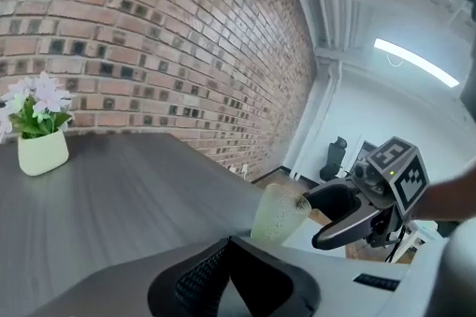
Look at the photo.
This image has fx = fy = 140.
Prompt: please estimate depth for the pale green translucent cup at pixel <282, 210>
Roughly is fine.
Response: around 17 cm

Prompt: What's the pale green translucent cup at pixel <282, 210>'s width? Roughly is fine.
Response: around 6 cm

